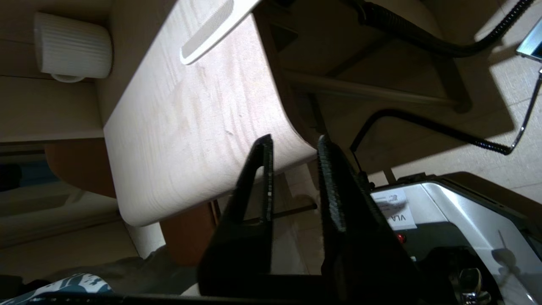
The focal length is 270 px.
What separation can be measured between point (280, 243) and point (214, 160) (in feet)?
3.972

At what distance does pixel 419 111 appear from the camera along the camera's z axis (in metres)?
0.864

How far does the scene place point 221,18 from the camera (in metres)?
0.269

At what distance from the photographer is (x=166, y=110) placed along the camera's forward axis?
376mm

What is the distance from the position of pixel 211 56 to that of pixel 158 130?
0.554 feet

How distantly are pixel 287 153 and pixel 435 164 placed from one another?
2.611ft

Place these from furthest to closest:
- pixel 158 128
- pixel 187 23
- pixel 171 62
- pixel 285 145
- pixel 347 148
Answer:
1. pixel 347 148
2. pixel 158 128
3. pixel 171 62
4. pixel 187 23
5. pixel 285 145

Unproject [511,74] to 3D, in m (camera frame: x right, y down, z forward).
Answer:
(0.615, -0.196, 0.694)

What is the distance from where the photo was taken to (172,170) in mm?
376

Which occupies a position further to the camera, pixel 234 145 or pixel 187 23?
pixel 187 23

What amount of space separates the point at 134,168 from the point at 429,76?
85.1cm

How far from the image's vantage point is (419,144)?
874 mm

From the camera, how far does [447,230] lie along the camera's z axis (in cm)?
60.0

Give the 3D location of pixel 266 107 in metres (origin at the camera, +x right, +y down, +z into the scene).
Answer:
(-0.005, -0.037, 0.232)

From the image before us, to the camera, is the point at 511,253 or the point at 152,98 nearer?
the point at 152,98

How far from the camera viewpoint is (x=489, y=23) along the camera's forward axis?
67.8cm

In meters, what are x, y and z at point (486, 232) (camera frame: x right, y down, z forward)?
(0.437, 0.168, 0.548)

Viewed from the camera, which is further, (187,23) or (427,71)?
(427,71)

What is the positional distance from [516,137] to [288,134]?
0.783 meters

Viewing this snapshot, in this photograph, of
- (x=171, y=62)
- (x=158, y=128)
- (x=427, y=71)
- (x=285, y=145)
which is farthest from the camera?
(x=427, y=71)

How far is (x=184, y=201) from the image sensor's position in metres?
0.382

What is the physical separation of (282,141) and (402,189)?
21.51 inches

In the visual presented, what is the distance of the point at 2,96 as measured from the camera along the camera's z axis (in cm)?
51.1
